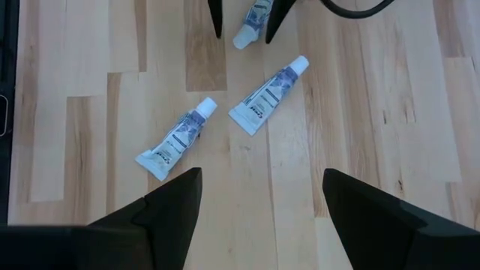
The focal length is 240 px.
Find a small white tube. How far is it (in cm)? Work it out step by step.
Position in the image: (250, 113)
Edges: (239, 124), (305, 58)
Apparent size = √((305 - 239)² + (124 - 58)²) = 93 px
Actual size ≈ 10.2 cm
Depth = focal length · actual size / apparent size = 240 · 10.2 / 93 = 26.3 cm
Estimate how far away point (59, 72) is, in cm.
27.1
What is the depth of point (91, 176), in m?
0.258
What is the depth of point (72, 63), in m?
0.273
